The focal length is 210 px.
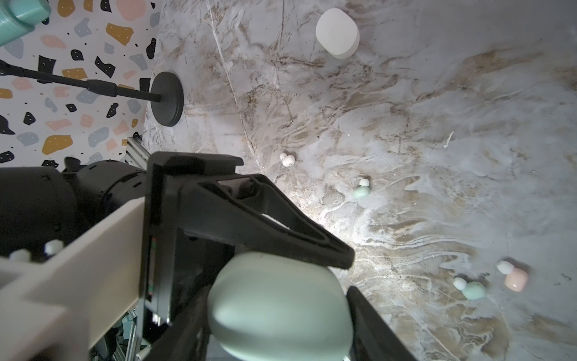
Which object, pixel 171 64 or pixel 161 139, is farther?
pixel 161 139

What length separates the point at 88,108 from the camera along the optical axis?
1.657 feet

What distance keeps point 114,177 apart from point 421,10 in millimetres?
342

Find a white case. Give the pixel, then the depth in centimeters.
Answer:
(337, 32), 26.4 centimeters

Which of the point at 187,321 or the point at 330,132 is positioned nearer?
the point at 187,321

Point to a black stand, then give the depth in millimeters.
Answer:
(167, 98), 465 millimeters

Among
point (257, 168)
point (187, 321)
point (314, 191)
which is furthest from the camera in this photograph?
point (257, 168)

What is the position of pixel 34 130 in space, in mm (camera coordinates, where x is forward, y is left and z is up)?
(448, 576, 107)

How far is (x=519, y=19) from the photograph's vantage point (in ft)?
0.678

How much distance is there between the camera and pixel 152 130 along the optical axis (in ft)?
1.774

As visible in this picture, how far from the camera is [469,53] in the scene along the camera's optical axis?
226 mm

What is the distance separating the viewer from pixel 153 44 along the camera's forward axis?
544 mm

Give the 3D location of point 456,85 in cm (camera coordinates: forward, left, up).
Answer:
(23.4, -18.2, 9.6)

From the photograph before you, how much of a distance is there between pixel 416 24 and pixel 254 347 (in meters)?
0.322

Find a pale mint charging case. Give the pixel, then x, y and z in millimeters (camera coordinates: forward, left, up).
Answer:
(276, 316), at (75, 5, -45)

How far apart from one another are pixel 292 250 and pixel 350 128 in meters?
0.239

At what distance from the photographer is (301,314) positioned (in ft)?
0.249

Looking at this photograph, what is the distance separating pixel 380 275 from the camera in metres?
0.297

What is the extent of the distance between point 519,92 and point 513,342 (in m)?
0.244

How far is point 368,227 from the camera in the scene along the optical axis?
0.298m
